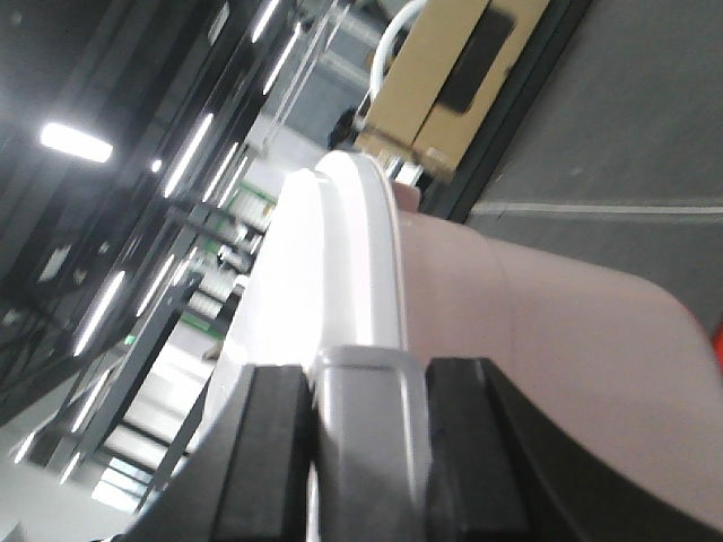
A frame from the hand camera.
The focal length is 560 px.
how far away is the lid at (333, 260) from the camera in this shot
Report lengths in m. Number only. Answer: 0.144
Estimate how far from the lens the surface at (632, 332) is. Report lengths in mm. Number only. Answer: 186
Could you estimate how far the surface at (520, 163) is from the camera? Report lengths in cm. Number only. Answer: 104.7
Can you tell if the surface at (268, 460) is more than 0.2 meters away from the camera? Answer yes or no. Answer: no
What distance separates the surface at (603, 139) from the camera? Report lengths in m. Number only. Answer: 0.823
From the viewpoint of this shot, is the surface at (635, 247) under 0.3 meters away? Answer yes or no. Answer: no
